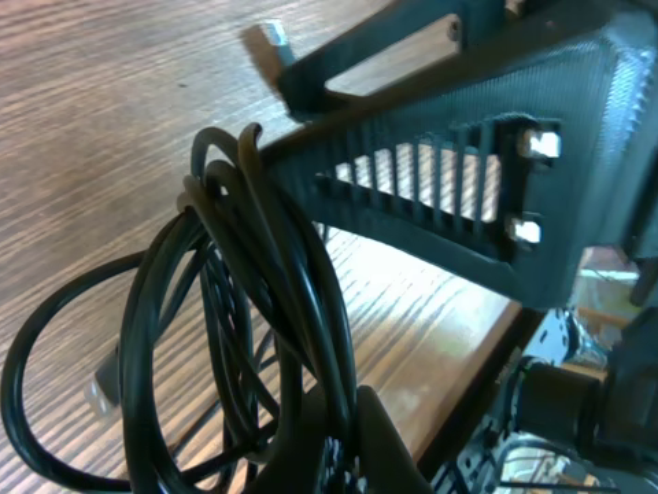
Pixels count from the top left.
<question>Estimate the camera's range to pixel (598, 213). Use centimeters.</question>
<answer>8.8 centimeters</answer>
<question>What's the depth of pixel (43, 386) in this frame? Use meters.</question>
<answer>0.183 meters</answer>
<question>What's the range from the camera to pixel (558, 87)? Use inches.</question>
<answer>2.9 inches</answer>
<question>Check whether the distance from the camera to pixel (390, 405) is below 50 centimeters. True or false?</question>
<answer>True</answer>
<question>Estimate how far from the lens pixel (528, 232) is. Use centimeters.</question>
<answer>9.9 centimeters</answer>
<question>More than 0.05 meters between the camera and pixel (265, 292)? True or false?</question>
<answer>True</answer>
